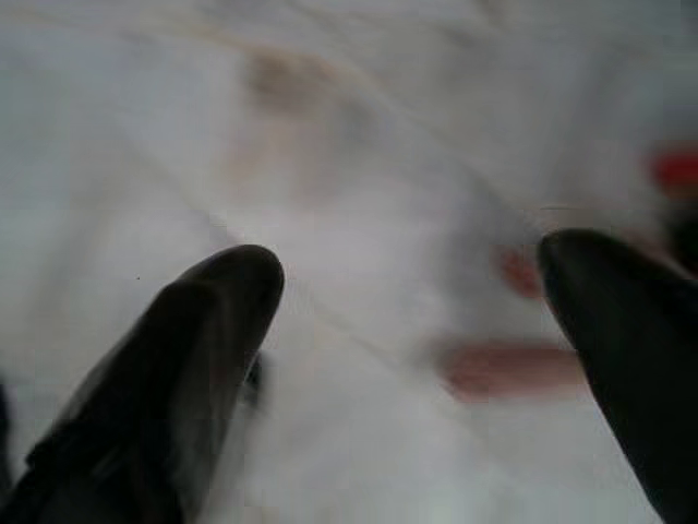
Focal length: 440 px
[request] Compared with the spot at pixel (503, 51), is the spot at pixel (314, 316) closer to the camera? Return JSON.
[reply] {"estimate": true}
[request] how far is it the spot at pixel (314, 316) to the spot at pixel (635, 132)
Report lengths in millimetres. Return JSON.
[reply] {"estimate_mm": 651}
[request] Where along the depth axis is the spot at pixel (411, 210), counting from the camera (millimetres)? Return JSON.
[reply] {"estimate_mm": 712}
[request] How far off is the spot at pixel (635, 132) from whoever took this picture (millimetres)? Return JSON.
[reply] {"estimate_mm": 791}
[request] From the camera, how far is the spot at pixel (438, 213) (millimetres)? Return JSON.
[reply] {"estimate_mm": 723}
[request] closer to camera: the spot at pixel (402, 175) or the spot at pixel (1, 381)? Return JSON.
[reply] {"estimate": "spot at pixel (1, 381)"}
